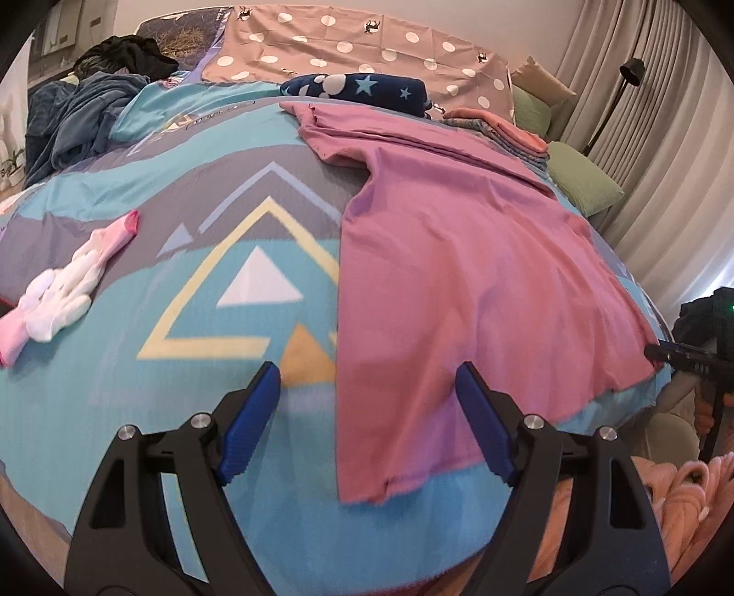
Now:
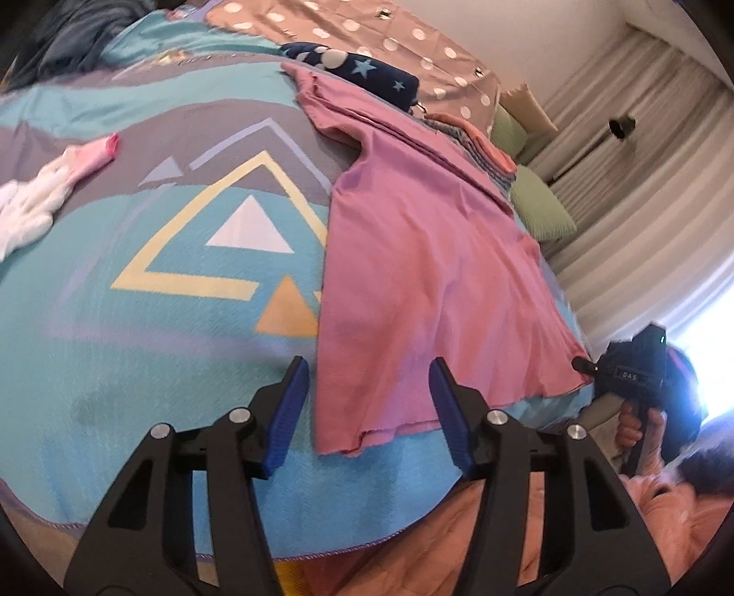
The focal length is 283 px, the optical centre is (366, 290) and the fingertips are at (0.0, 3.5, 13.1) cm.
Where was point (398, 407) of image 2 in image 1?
[432, 445]
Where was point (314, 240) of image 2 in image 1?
[325, 279]
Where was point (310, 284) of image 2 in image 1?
[324, 327]
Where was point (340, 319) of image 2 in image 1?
[359, 358]
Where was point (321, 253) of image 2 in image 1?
[334, 291]
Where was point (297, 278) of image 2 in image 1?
[310, 323]
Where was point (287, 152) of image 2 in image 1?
[292, 193]
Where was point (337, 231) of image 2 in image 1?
[349, 264]
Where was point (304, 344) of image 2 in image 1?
[321, 391]
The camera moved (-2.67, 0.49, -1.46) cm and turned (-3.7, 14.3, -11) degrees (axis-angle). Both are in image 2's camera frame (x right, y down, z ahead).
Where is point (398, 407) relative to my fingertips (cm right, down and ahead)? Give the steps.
Match in image 1: (432, 445)
Lens distortion: large, but it mostly cancels out here
With the camera's turn undone = (432, 445) rotated by (3.7, -14.3, 11) degrees = (332, 423)
Disparity in x = 332 - 398 = -66 px
Pixels from centre = 332 - 366 = -34 px
Depth = (focal length * move right - pixels from centre * move ahead) / disparity = (283 * (-2.67) - (-34) * (-1.46)) / (-66) = (-755.61 - 49.64) / (-66) = -805.25 / (-66) = 12.2 cm
Right of the camera: about 1.4 cm
Down from the camera: about 5.4 cm
Offset = (right, down, depth) - fingertips = (1.4, 5.4, 12.2) - (0.0, 3.5, 13.1) = (1.4, 1.9, -0.9) cm
Between the fingers? maybe
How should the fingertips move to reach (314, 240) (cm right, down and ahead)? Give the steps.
Match in image 1: (325, 279)
Lens distortion: small
With the camera's turn undone = (325, 279) rotated by (3.7, -14.3, 11) degrees = (254, 244)
Disparity in x = 254 - 314 = -60 px
Pixels from centre = 254 - 366 = -112 px
Depth = (focal length * move right - pixels from centre * move ahead) / disparity = (283 * (-2.67) - (-112) * (-1.46)) / (-60) = (-755.61 - 163.52) / (-60) = -919.13 / (-60) = 15.3 cm
Right of the camera = (x - centre x) * depth / focal length = (314 - 366) * 15.3 / 283 = -2.8 cm
Down from the camera = (y - centre y) * depth / focal length = (240 - 290) * 15.3 / 283 = -2.7 cm
Offset = (right, down, depth) - fingertips = (-2.8, -2.7, 15.3) - (0.0, 3.5, 13.1) = (-2.8, -6.2, 2.2) cm
Between the fingers? no
